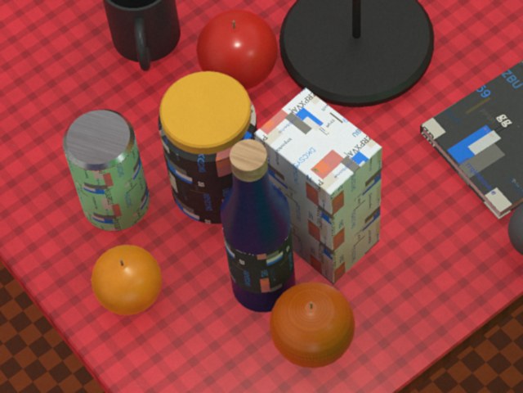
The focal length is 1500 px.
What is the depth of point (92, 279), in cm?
138.1
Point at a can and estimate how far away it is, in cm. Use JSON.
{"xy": [107, 169], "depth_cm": 135.1}
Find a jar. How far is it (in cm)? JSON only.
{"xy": [203, 139], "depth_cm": 133.3}
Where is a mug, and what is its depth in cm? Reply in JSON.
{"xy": [143, 29], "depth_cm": 147.9}
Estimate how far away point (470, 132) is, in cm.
147.0
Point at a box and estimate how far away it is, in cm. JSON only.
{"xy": [325, 182], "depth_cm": 127.1}
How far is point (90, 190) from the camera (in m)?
1.385
